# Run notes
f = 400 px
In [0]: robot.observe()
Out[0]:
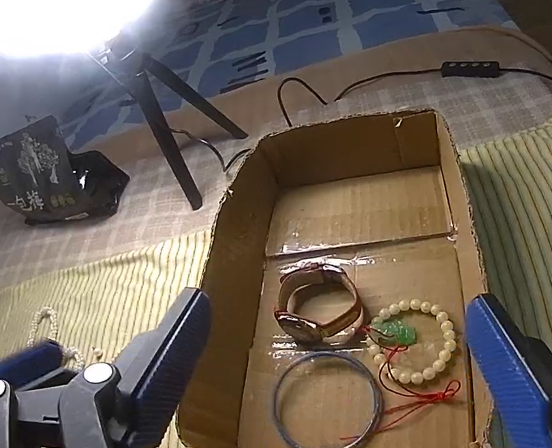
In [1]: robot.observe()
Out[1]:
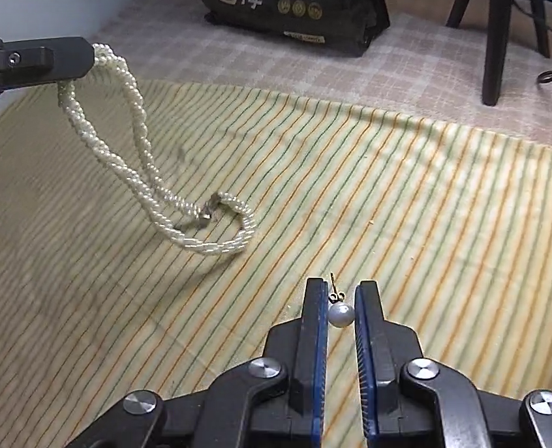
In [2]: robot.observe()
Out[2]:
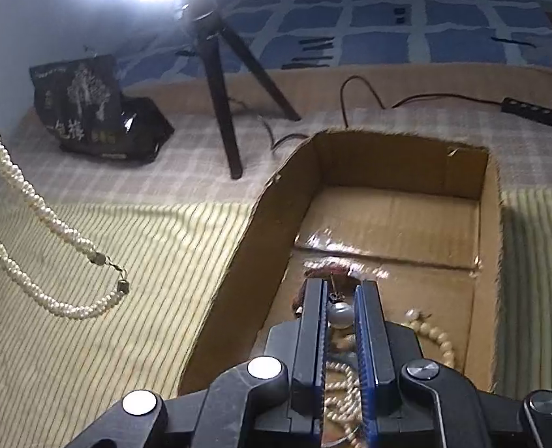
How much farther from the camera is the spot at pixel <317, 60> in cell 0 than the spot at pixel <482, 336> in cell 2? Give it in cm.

34.5 cm.

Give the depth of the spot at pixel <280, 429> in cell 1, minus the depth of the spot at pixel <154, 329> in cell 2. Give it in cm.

-26.7 cm.

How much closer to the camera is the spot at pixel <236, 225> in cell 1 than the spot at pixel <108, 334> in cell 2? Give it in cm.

7.6 cm.

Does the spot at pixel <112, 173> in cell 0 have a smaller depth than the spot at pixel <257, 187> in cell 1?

Nope.

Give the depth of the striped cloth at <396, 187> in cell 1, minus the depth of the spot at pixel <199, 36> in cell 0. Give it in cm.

-58.5 cm.

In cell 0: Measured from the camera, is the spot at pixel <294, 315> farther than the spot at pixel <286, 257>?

Nope.

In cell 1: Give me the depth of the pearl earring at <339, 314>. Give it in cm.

11.8 cm.

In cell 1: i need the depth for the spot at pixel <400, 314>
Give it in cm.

20.9 cm.

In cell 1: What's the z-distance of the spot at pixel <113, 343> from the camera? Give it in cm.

24.0 cm.

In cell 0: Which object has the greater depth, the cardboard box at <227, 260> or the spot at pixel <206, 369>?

The cardboard box at <227, 260>.

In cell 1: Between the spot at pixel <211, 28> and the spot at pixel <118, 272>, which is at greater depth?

The spot at pixel <211, 28>.

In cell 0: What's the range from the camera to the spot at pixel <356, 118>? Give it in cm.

31.5 cm.

